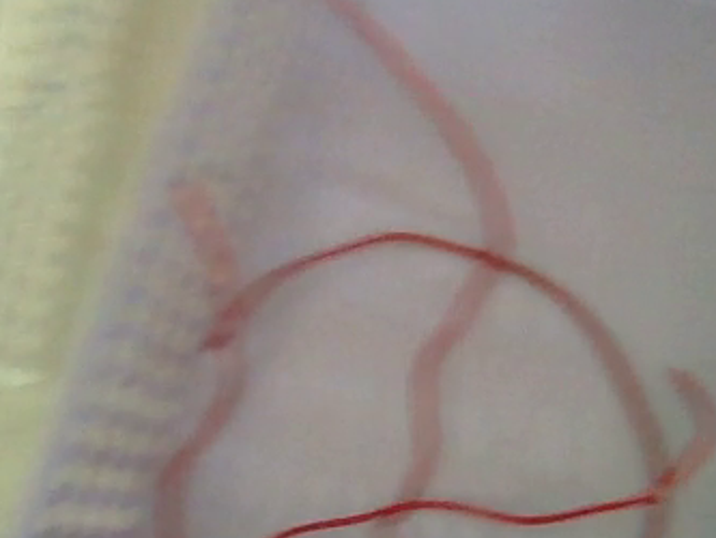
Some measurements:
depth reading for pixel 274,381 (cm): 34.7
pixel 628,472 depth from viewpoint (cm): 30.9
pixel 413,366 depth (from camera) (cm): 33.8
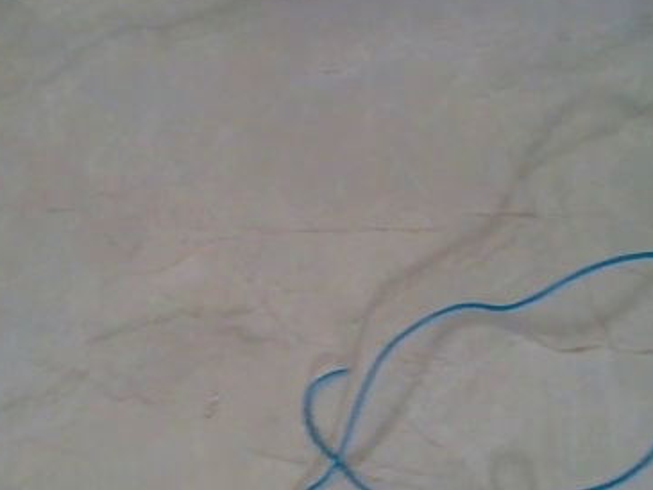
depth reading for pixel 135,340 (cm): 34.7
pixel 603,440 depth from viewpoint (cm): 22.5
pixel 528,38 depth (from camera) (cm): 29.1
